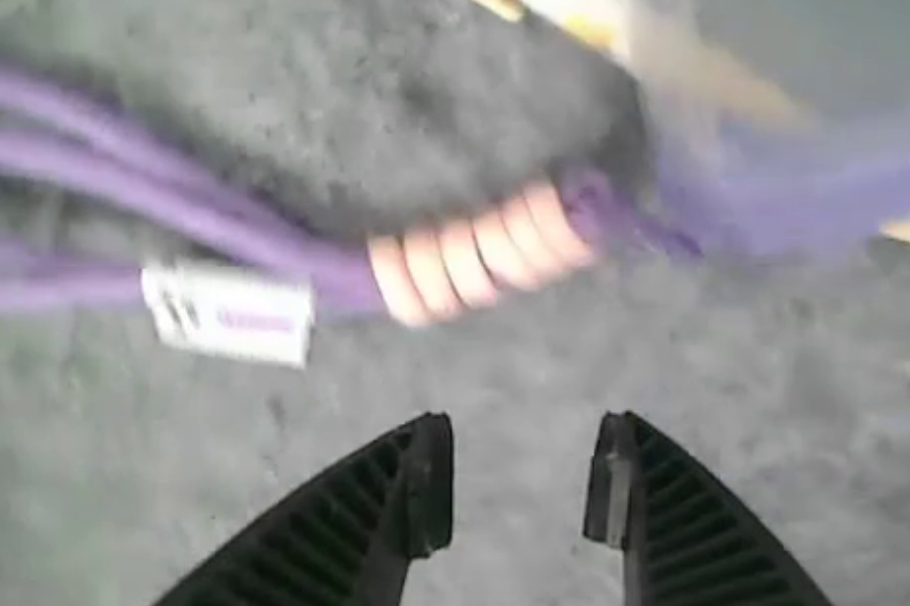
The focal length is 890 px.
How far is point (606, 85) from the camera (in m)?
0.153
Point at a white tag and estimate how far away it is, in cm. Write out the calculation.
Pixel: (226, 314)
Opposite edges: (142, 295), (311, 327)
Size in pixels = √((311 - 142)² + (327 - 295)²) = 172 px
True size ≈ 3.2 cm
Distance = focal length × true size / size in pixels = 890 × 3.2 / 172 = 16.6 cm
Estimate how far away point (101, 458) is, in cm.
19.3
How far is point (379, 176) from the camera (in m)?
0.161
